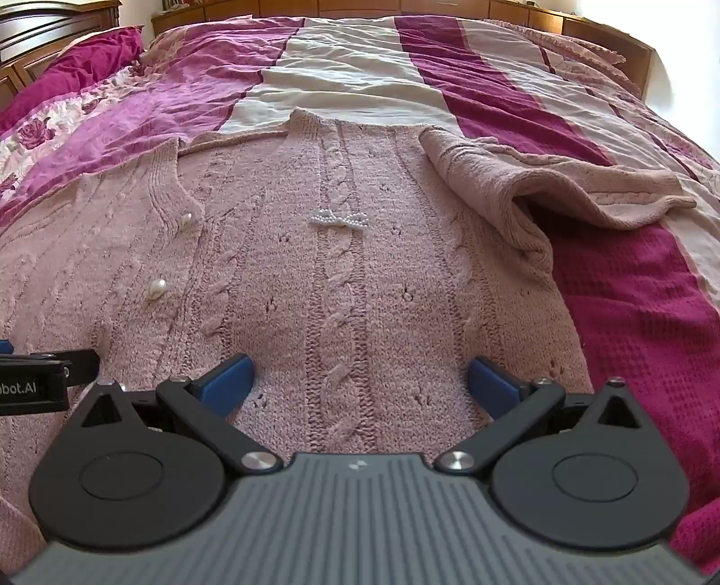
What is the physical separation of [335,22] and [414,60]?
1.644ft

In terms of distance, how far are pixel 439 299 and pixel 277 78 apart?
1.719 ft

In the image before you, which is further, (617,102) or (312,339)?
(617,102)

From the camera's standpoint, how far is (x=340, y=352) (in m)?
0.14

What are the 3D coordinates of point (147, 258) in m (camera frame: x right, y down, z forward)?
(-0.144, -0.014, 0.196)

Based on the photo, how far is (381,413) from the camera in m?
0.12

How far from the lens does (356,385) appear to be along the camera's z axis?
0.440 ft

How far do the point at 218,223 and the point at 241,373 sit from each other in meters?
0.13

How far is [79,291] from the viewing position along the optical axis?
0.567 feet

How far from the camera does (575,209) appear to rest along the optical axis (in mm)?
183

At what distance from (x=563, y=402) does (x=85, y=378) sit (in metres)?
0.21

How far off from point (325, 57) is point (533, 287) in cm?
67.1

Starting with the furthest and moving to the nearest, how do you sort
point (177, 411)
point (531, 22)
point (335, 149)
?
point (531, 22)
point (335, 149)
point (177, 411)

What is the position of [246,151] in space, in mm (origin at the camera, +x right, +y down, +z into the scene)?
(-111, -127, 302)

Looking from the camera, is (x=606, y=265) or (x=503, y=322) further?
(x=606, y=265)

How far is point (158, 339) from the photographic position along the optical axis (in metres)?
0.15

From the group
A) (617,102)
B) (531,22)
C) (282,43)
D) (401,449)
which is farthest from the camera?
(531,22)

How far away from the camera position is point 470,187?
0.19m

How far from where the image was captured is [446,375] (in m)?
0.14

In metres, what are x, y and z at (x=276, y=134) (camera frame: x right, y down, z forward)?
(-0.087, -0.152, 0.320)

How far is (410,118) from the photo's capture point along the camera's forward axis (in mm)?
361

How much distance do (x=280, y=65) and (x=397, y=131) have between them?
476 millimetres

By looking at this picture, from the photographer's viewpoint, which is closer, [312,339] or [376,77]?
[312,339]
